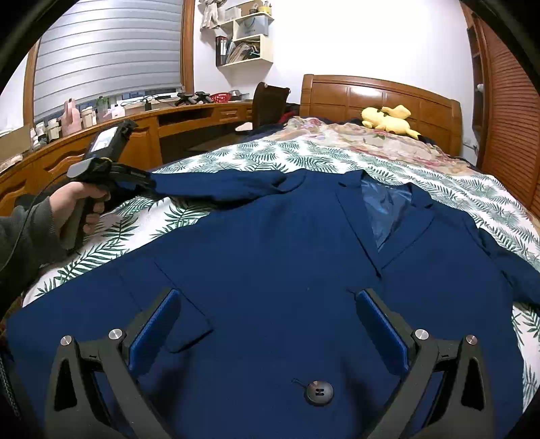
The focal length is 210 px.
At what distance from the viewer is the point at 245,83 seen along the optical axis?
74.39 inches

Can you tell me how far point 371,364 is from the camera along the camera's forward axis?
126 millimetres

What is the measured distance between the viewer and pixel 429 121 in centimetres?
119.6

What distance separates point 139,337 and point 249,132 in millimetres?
1644

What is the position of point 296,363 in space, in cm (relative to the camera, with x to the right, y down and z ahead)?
(2.1, 10.6, 13.7)

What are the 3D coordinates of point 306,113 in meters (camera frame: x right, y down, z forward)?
(0.336, -1.006, 1.674)

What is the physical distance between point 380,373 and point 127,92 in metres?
1.860

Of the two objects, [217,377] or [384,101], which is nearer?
[217,377]

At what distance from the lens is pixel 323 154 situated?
74.0 cm

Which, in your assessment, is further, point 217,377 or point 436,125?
point 436,125

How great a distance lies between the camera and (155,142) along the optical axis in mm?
1051

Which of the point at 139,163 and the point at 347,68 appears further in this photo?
the point at 347,68

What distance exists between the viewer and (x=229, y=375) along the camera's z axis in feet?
0.419

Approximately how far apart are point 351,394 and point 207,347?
0.120m

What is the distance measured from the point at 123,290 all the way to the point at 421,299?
1.078ft

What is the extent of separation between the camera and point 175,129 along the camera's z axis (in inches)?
45.52

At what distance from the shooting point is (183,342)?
0.148 m

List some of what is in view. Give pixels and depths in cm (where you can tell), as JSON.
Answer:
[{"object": "yellow plush toy", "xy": [388, 122], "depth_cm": 123.0}, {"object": "black button", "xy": [318, 391]}, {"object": "navy blue jacket", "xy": [287, 269], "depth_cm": 23.1}, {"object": "wooden headboard", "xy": [382, 97], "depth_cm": 131.9}, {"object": "slatted wardrobe", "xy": [506, 111]}, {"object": "leaf-print bed cover", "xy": [304, 158], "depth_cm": 66.5}]
